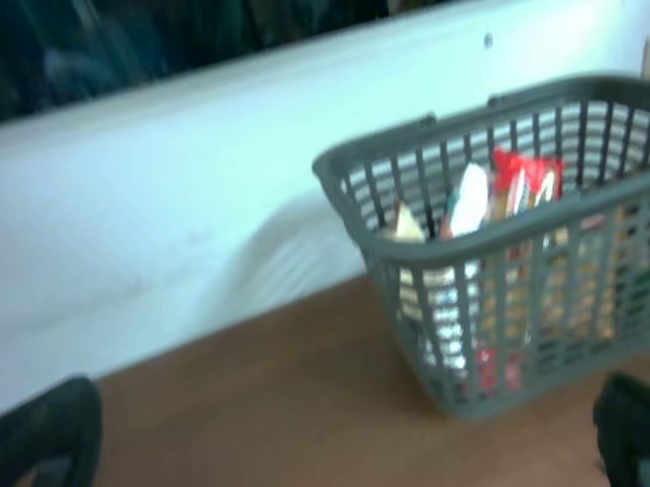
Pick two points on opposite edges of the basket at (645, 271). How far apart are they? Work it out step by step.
Actual span ≈ 36.6 cm
Edge pixels: (531, 87), (641, 351)
Span in the image = √((641 − 531)² + (351 − 87)²) = 286 px
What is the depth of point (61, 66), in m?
0.554
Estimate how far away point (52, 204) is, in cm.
58.0
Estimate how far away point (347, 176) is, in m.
0.553
